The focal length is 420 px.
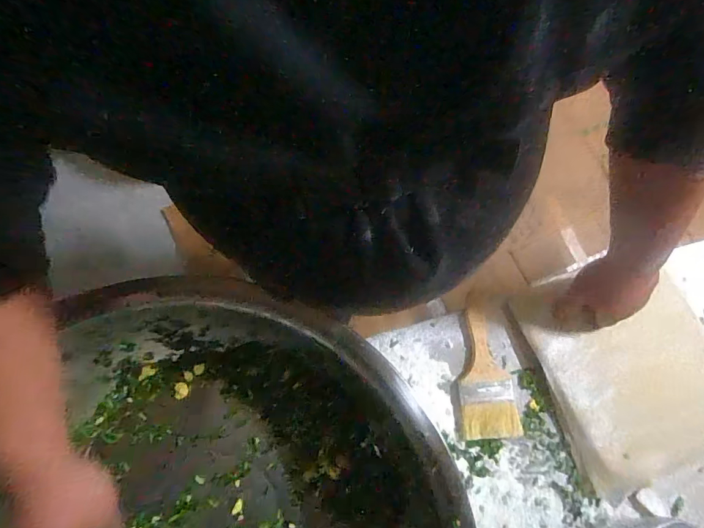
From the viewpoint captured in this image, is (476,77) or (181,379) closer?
(476,77)

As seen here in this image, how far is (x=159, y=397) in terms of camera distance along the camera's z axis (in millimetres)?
559

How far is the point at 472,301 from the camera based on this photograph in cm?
59.4

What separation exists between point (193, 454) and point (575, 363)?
0.517 metres

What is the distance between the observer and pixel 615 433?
523mm

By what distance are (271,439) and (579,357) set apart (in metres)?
0.420

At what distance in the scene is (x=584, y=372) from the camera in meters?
0.547

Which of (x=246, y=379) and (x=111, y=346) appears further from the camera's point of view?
(x=246, y=379)

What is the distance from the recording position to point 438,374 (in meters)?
0.569

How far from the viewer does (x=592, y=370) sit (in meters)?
0.548

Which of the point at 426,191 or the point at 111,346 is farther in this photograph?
the point at 111,346

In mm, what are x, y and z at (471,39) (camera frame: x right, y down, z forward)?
(96, -180, 335)

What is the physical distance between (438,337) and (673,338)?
0.324 m

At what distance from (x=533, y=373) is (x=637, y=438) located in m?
0.144

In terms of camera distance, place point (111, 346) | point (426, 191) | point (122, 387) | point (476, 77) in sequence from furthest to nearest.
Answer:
point (122, 387) > point (111, 346) > point (426, 191) > point (476, 77)

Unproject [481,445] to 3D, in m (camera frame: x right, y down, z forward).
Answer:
(0.170, 0.238, 0.542)

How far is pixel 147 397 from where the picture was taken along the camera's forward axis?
0.557 metres

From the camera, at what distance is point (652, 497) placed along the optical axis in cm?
53.1

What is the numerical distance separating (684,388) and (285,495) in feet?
1.791

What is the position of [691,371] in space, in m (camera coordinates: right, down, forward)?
(0.465, 0.147, 0.557)

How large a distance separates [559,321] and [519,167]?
29.2 centimetres

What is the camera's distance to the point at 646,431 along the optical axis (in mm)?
524

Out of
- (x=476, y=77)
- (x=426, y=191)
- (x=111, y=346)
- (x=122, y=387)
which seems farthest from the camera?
(x=122, y=387)
